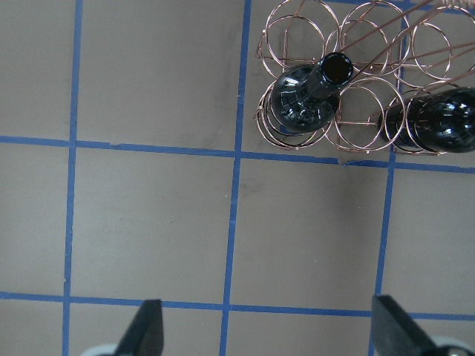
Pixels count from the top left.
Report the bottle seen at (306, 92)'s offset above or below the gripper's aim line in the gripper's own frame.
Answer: Up 124 millimetres.
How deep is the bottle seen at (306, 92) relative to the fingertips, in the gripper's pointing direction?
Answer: Approx. 177 millimetres.
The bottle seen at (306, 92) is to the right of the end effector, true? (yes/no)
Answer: Yes.
